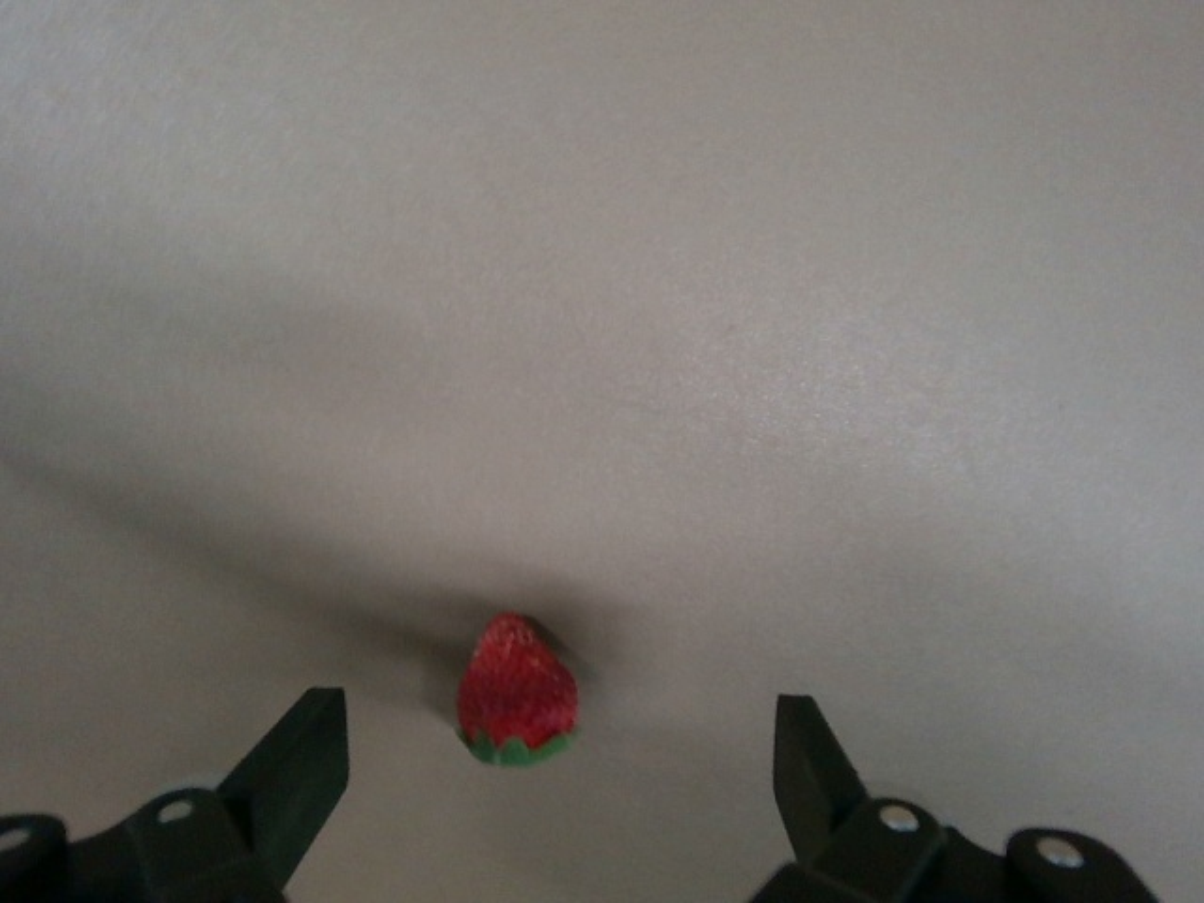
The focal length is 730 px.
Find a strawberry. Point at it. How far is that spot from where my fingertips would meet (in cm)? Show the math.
Where the fingertips would meet: pixel (562, 735), depth ~ 16.4 cm
Strawberry: pixel (516, 704), depth ~ 17.9 cm
Ahead = object depth - fingertip depth = 17.9 - 16.4 = 1.5 cm
Right of the fingertips ~ -1.2 cm
Down from the fingertips ~ -0.2 cm
Straight-line distance = sqrt(ahead**2 + right**2 + down**2) = sqrt(1.5**2 + (-1.2)**2 + (-0.2)**2) = 1.9 cm
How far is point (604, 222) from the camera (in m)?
0.189
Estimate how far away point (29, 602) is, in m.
0.177
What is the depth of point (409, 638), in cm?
19.4
